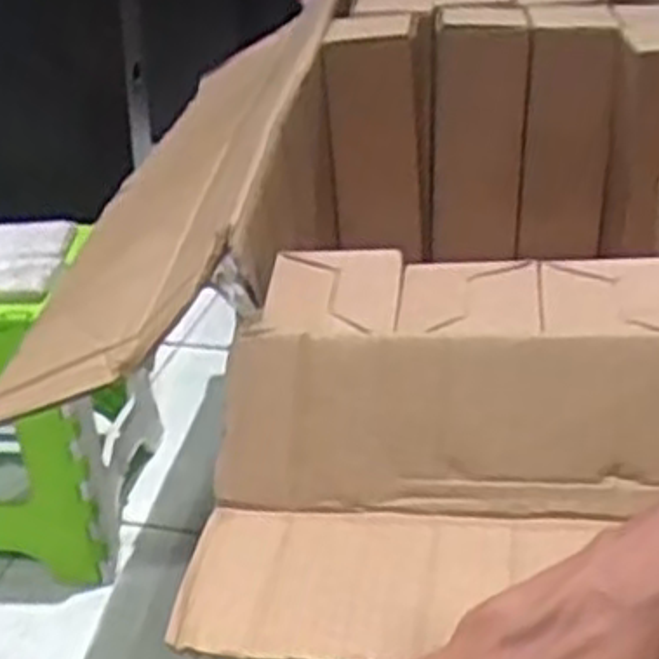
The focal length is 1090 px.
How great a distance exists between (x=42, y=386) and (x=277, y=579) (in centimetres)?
22.2

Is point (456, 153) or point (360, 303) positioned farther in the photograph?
point (456, 153)

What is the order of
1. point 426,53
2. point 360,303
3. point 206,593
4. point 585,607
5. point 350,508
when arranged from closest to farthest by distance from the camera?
point 585,607, point 206,593, point 350,508, point 360,303, point 426,53

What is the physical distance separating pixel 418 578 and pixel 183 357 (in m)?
0.916

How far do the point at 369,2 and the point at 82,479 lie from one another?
0.514 metres

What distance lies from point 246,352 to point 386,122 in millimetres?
468

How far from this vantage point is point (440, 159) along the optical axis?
103.2cm

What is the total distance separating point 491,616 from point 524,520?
201 millimetres

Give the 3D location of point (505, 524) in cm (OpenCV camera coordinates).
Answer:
(8.1, 9.0, 50.7)

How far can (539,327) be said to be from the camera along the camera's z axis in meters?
0.546

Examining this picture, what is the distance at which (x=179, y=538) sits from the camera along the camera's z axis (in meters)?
1.059

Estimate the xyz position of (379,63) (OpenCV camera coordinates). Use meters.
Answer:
(0.043, -0.227, 0.953)

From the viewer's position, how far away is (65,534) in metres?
0.975

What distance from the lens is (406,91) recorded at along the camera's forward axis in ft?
3.149

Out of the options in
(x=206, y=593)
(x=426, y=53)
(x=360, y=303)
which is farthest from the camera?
(x=426, y=53)

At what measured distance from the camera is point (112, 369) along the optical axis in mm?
596

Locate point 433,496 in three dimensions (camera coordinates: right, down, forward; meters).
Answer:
(0.050, 0.080, 0.520)

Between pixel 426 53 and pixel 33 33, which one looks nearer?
pixel 426 53

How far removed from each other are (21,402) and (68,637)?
0.366 meters

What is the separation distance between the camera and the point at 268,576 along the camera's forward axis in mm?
477

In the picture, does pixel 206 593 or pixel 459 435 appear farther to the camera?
pixel 459 435

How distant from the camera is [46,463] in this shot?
0.950 metres

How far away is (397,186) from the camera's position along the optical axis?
104.1 cm
